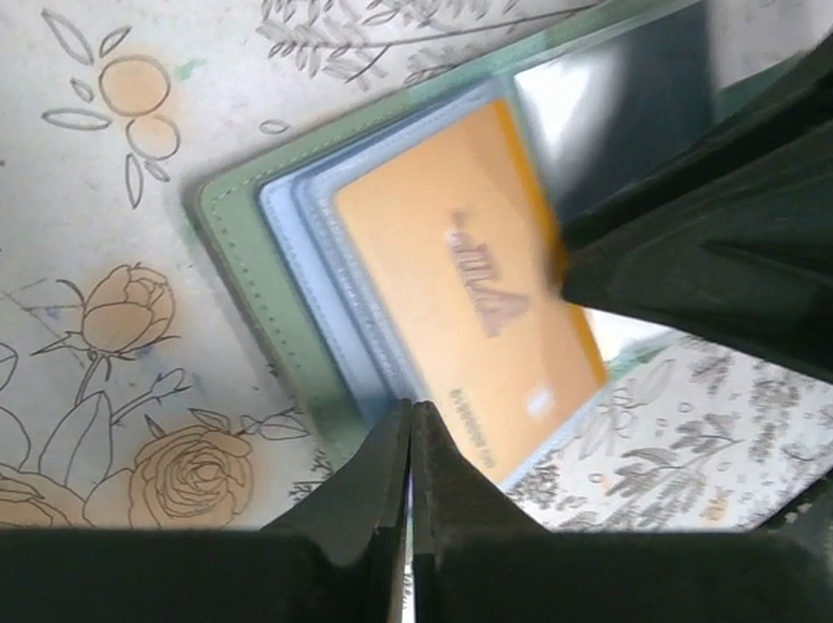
Q1. Guess the length of the tan-orange credit card located at column 451, row 223.
A1. Roughly 85 mm at its longest.

